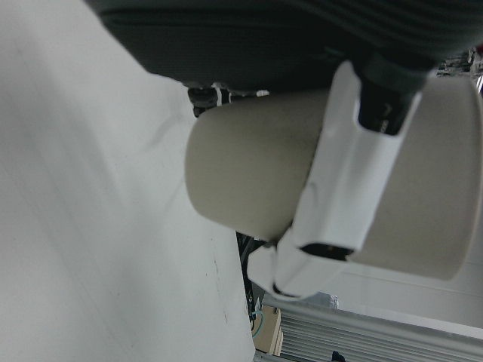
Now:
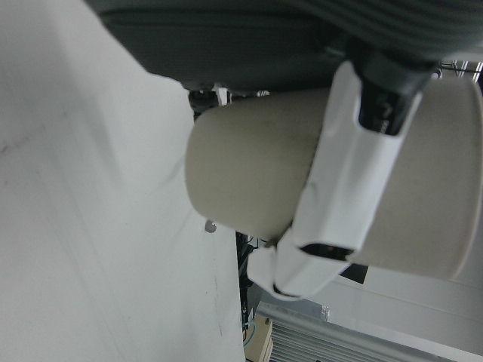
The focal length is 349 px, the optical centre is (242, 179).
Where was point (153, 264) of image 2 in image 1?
[142, 238]
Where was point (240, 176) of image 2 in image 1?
moved
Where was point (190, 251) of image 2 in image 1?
[183, 228]
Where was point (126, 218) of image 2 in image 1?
[104, 182]
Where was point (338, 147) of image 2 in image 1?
moved
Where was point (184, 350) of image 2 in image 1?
[187, 336]
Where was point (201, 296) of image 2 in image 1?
[201, 279]
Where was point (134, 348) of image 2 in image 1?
[128, 330]
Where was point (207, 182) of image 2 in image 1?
moved
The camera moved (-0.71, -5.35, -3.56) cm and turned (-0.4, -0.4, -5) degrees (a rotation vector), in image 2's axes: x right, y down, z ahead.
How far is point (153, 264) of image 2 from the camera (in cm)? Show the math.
In image 1: (142, 238)
Lens distortion: small
With the camera's turn undone = (142, 238) rotated by (0.4, 0.4, 5) degrees = (140, 227)
Shift in y = 227 - 264 = -37 px
Pixels from centre = 227 - 179 = 48 px
Depth = (focal length · move down - pixels from centre · move ahead) / shift = (349 · (-5.35) - 48 · (-3.56)) / (-37) = (-1867.15 - (-170.88)) / (-37) = -1696.27 / (-37) = 45.8 cm
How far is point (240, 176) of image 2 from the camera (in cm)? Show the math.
In image 1: it moved, so can't triangulate
Depth ≈ 11.1 cm
